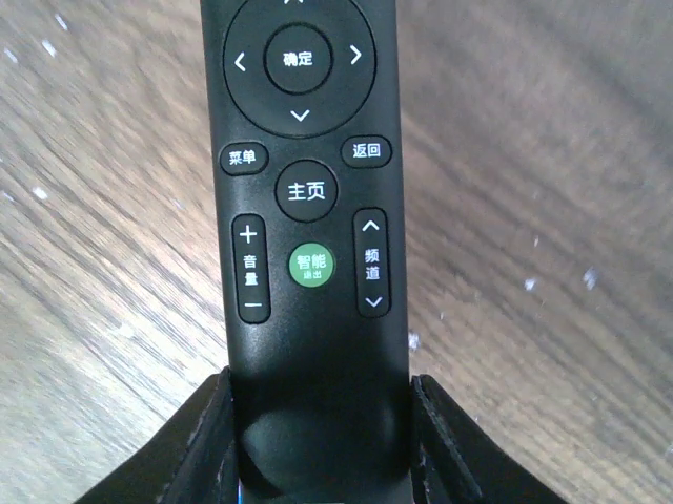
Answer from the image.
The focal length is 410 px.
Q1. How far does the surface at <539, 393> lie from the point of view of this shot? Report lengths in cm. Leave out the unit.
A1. 16.2

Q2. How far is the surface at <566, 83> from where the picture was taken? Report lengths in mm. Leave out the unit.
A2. 163

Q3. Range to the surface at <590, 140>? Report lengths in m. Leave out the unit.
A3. 0.162

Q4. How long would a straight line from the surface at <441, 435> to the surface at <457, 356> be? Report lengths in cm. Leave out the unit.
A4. 10.4

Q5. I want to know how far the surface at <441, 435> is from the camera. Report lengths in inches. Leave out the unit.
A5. 2.6

